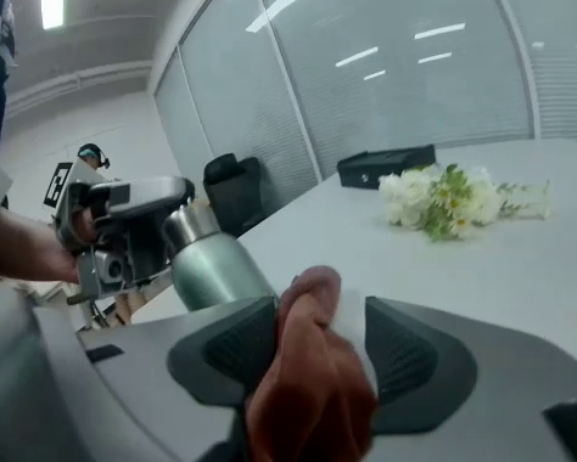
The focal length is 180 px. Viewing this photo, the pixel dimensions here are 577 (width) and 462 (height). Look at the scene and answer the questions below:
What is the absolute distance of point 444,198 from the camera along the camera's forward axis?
0.551 feet

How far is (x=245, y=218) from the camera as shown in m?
1.311

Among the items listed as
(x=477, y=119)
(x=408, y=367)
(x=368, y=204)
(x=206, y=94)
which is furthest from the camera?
(x=206, y=94)

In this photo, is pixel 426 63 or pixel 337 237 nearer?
pixel 337 237

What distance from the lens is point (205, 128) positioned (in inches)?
59.84

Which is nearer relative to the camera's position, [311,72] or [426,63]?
[426,63]

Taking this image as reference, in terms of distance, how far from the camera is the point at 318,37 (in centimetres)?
60.6

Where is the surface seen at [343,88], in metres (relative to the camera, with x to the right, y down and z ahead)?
(0.247, -0.678, 0.693)

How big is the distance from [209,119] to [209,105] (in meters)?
0.129

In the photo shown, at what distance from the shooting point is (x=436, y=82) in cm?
44.2

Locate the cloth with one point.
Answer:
[304,411]

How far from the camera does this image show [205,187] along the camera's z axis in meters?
1.398

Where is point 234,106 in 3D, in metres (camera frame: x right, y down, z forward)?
(-0.429, -0.907, 1.178)

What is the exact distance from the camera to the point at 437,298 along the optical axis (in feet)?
0.434

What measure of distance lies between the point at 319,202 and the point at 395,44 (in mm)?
762

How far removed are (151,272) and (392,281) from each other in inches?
10.14

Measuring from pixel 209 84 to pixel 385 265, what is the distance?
69.67 inches

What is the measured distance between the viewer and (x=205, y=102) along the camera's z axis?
1348 millimetres
